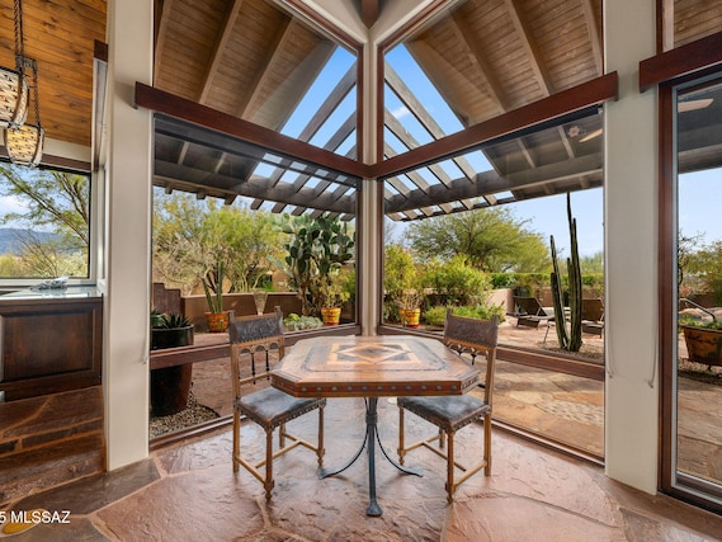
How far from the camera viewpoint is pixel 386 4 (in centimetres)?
378

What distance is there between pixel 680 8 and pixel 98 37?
5176mm

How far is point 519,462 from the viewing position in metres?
2.27

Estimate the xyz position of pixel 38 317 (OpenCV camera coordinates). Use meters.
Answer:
(-2.86, 0.42, 2.93)

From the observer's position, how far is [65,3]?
3.15m

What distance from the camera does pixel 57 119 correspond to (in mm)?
4591

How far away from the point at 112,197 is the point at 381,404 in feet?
9.44

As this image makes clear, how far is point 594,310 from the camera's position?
2504 mm

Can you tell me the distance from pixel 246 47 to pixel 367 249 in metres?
2.39

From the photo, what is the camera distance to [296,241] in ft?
12.9

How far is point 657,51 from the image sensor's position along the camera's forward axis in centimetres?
195

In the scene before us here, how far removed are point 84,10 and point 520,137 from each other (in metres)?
4.38

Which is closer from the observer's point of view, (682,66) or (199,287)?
(682,66)

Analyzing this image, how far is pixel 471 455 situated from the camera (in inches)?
93.1

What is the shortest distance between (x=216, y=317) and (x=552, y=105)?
3239mm

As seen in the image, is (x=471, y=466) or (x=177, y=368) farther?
(x=177, y=368)

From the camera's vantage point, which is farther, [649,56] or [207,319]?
[207,319]

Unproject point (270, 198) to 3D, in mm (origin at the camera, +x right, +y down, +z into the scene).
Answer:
(-917, -740, 3334)

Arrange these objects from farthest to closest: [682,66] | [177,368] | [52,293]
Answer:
1. [52,293]
2. [177,368]
3. [682,66]

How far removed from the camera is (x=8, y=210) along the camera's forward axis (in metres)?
4.57

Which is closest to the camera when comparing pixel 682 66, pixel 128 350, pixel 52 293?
pixel 682 66

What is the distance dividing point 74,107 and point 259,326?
179 inches

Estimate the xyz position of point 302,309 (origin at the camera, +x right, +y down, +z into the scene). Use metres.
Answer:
(-0.69, 0.45, 3.88)
